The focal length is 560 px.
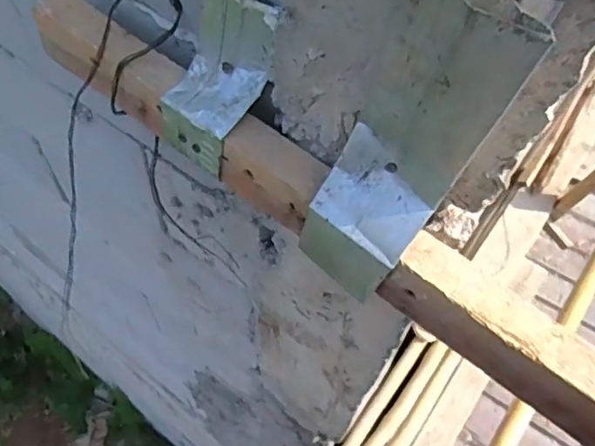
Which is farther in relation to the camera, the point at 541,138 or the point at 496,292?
the point at 541,138

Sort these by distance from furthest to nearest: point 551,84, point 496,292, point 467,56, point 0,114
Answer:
point 0,114 > point 496,292 > point 551,84 > point 467,56

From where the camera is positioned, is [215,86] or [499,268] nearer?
[215,86]

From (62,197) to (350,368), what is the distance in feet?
2.123

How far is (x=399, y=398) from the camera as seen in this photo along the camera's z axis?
2.084 meters

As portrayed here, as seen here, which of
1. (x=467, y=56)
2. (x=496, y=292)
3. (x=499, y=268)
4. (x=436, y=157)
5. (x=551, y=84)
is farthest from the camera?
(x=499, y=268)

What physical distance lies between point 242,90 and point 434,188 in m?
0.156

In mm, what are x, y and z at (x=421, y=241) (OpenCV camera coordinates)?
(82, 12, 373)

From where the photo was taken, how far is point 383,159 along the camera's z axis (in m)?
0.345

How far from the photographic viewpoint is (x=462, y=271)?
1.193 ft

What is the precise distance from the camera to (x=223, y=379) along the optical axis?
1251 millimetres

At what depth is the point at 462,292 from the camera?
356 millimetres

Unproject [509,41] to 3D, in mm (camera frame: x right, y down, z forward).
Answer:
(84, -72, 224)

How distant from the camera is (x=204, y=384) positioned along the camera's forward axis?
1.481 metres

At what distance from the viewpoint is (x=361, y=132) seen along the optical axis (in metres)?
0.343

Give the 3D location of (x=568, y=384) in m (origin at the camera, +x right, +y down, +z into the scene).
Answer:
(0.161, 0.096, 0.337)

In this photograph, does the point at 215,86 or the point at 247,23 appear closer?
the point at 247,23

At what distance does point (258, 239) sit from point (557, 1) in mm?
417

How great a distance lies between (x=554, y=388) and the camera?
348 millimetres

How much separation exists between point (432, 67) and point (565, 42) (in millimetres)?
56

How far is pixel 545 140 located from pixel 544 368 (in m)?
2.631

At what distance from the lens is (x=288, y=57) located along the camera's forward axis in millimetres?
345

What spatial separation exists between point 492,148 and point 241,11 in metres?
0.179
